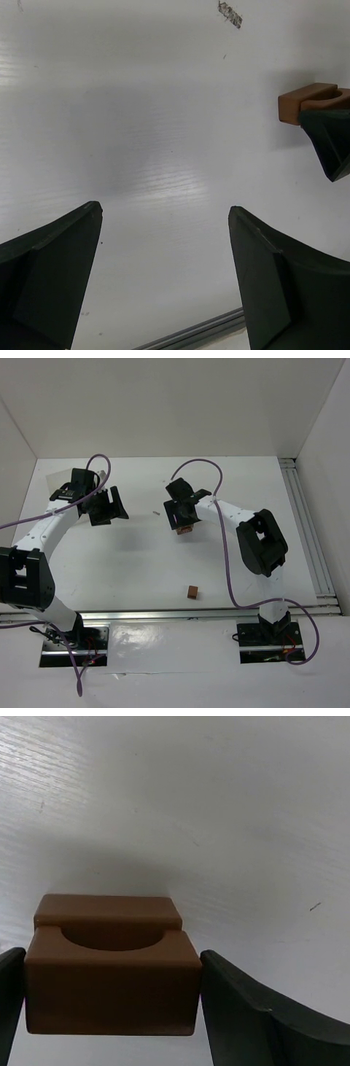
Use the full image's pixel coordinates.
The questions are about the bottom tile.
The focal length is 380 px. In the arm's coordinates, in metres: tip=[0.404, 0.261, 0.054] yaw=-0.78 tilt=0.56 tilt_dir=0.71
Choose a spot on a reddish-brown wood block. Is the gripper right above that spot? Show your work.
Reddish-brown wood block: pixel (113, 987)
Spot straight below the gripper: (111, 957)
Error right in the picture ≈ 0.000 m
Error up in the picture ≈ 0.000 m
Picture right, in the arm's axes = (cos(yaw), sin(yaw)) = (cos(-0.78), sin(-0.78)) = (0.711, -0.703)
Picture up, in the arm's axes = (-sin(yaw), cos(yaw)) = (0.703, 0.711)
Move = error right · picture right + error up · picture up = 0.000 · (0.711, -0.703) + 0.000 · (0.703, 0.711) = (0.000, 0.000) m
Goal = tip + move = (0.404, 0.261) + (0.000, 0.000) = (0.404, 0.261) m
Length of the move = √(0.000² + 0.000²) = 0.000 m
Lined up (within 0.02 m)? 0.000 < 0.02, so yes
